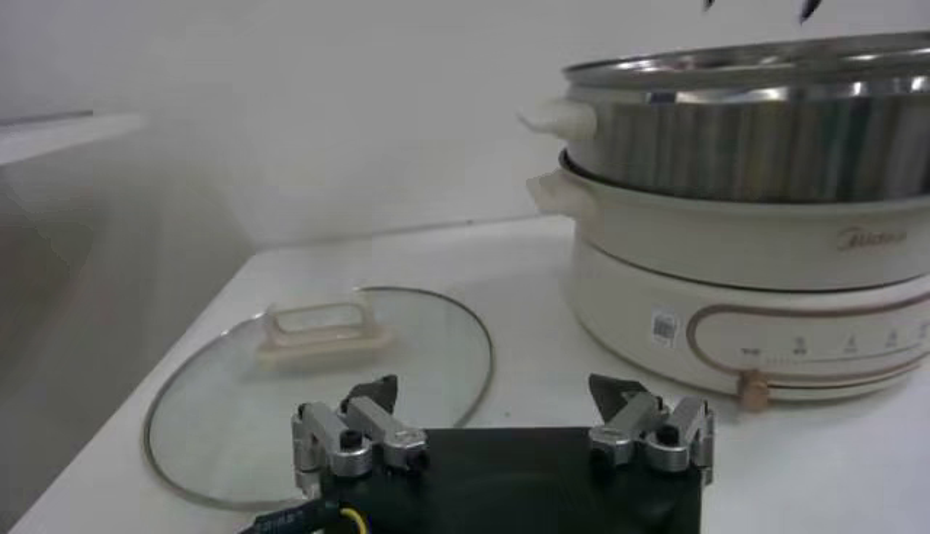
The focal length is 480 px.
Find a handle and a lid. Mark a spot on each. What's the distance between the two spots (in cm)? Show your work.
Handle: at (560, 198), depth ≈ 36.2 cm
Lid: at (292, 356), depth ≈ 40.8 cm
Offset across the image ≈ 25.5 cm
Depth offset = 40.8 - 36.2 = 4.6 cm
Total distance = sqrt(offset across the image^2 + depth offset^2) = sqrt(25.5^2 + 4.6^2) = 25.9 cm
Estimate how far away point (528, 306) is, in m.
0.489
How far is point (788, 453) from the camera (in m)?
0.292
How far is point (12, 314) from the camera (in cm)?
71.9
